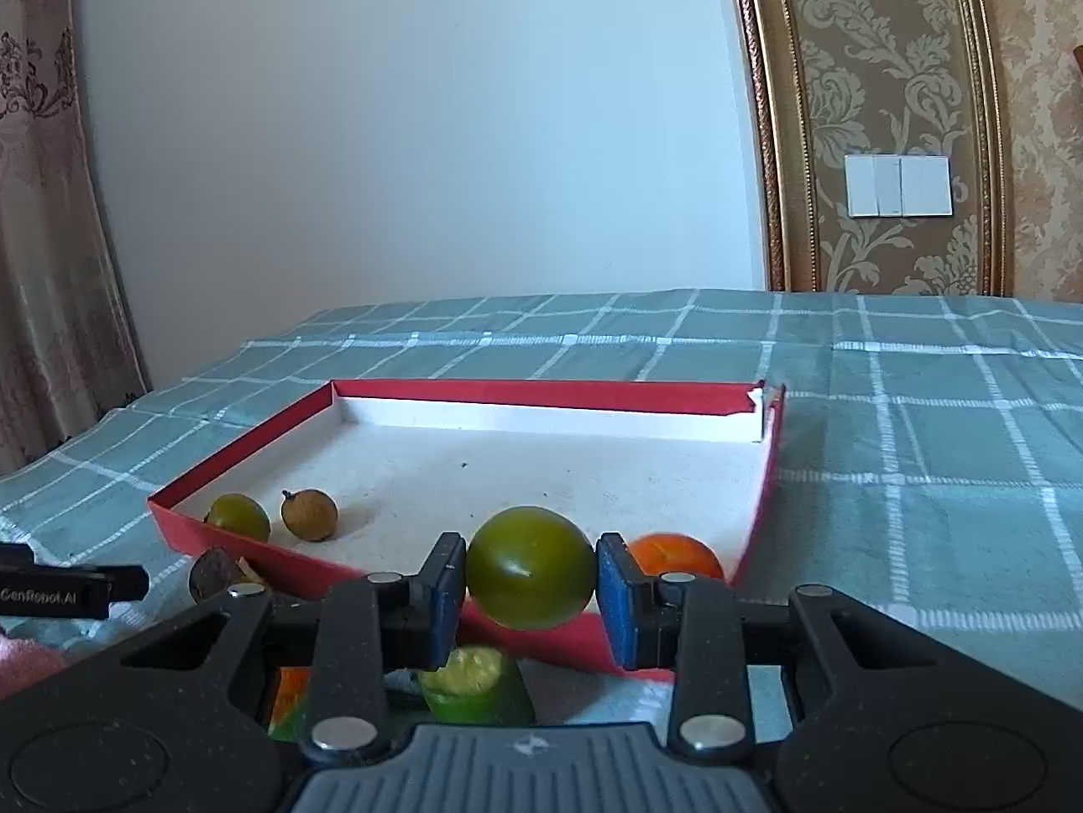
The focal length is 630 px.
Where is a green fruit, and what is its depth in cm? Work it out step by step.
Pixel: (530, 568)
Edges: (531, 506), (531, 630)
Apparent size = 630 - 506 = 124 px
Actual size ~ 2.8 cm
Distance = focal length * actual size / apparent size = 630 * 2.8 / 124 = 14.2 cm
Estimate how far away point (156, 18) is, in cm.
89.4
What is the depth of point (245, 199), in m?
1.007
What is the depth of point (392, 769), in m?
0.050
